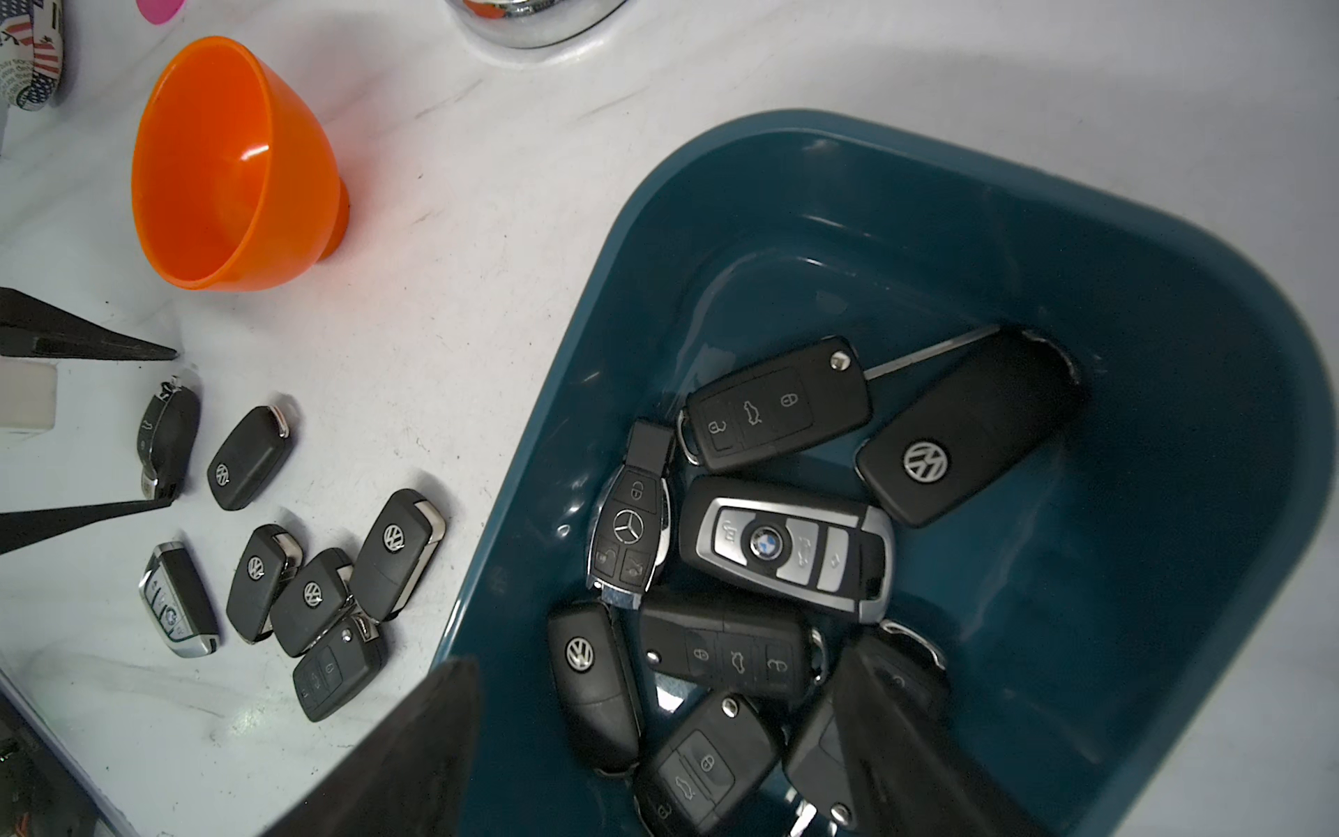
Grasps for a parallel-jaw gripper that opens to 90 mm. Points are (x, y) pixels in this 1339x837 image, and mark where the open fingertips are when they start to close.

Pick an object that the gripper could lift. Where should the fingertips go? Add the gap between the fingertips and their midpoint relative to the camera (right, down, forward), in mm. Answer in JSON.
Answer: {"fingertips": [[240, 410], [296, 489]], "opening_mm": 69, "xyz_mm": [-236, 18, 289]}

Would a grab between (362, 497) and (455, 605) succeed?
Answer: Yes

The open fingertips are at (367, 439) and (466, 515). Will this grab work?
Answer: No

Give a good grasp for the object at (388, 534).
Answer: [[359, 515], [453, 597]]

